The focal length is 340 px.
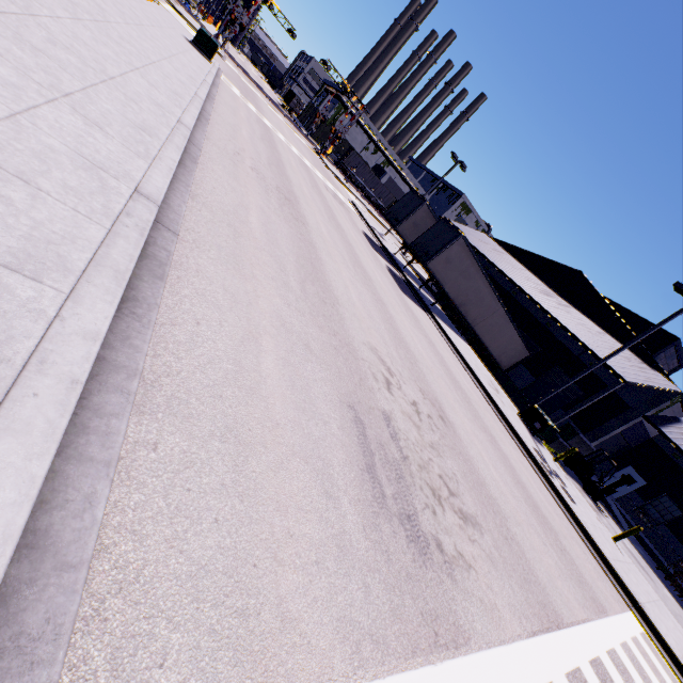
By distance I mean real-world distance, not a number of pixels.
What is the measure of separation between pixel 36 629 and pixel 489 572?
5.79 m

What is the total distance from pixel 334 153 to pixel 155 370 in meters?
81.6

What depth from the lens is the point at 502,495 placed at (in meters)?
8.39

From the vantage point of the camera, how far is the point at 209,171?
8320 millimetres

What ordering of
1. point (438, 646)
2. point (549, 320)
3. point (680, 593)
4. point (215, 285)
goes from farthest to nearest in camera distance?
point (549, 320), point (680, 593), point (215, 285), point (438, 646)

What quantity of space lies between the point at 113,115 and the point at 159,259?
3.38 metres

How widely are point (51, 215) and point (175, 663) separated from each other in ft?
12.1

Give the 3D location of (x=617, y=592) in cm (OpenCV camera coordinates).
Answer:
(839, 764, 1038)

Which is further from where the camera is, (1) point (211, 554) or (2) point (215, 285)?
(2) point (215, 285)

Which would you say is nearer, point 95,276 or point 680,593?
point 95,276

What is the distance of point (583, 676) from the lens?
5.41 metres

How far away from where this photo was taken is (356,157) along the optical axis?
193ft

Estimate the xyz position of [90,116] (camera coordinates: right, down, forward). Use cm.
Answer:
(-370, -331, 503)

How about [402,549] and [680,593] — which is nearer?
[402,549]

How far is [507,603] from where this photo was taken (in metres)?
5.16

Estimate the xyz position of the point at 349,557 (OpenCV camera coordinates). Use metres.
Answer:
(0.08, 2.19, 3.46)

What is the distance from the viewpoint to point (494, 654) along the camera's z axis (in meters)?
4.14

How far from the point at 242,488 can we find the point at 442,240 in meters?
20.6

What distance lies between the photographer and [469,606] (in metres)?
4.40

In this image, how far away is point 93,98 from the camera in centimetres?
552

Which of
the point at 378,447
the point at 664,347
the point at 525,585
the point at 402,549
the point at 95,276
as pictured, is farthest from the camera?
the point at 664,347

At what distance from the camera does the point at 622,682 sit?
635cm

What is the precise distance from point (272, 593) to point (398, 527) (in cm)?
222
